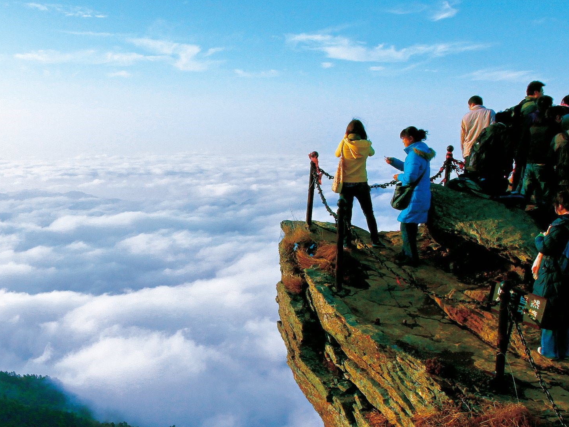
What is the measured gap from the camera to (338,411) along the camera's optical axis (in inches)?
453

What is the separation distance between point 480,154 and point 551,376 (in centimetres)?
746

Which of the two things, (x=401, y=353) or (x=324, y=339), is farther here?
(x=324, y=339)

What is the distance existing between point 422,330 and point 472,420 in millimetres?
2623

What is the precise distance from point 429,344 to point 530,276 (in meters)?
2.29

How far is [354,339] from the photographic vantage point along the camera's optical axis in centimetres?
1090

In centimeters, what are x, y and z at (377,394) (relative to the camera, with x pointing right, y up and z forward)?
(170, -366, 1038)

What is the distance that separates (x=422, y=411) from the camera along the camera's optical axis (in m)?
9.09

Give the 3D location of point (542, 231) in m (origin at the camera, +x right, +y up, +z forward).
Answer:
(6.08, -0.63, 14.21)

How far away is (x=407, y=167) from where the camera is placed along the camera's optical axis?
1244cm

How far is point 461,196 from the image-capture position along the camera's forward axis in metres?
14.5

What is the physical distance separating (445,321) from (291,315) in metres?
4.00

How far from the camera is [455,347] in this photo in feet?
33.3

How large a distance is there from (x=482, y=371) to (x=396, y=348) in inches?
55.8

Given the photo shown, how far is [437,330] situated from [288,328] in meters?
4.71

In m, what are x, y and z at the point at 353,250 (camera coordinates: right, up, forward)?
(1.58, -1.09, 13.88)

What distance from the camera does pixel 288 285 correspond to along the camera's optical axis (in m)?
14.5

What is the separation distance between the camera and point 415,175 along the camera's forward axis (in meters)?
12.5

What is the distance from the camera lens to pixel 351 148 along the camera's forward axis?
12.5 metres
